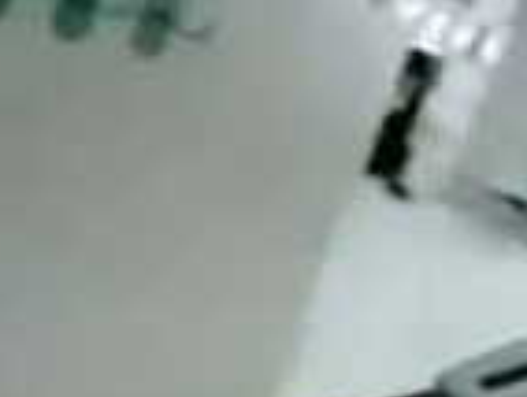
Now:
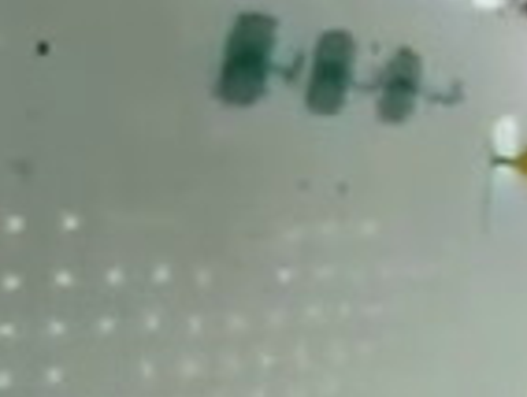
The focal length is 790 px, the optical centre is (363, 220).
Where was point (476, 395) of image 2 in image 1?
[249, 348]
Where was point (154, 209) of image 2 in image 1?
out of view
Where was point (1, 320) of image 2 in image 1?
out of view
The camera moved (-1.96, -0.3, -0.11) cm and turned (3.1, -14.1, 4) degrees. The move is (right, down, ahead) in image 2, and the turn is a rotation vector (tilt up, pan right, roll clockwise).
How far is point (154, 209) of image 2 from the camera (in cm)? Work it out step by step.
In image 1: out of view, so can't triangulate
Depth ≈ 36.3 cm
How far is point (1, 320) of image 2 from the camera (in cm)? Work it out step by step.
In image 1: out of view, so can't triangulate
Depth ≈ 32.8 cm
